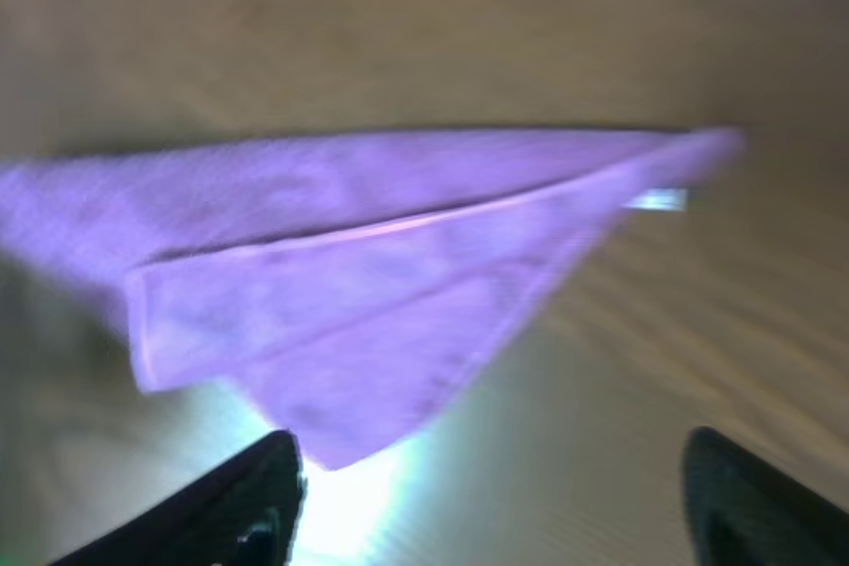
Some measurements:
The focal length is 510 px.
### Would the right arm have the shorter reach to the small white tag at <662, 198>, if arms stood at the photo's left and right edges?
yes

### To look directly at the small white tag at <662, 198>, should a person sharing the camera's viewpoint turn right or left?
right

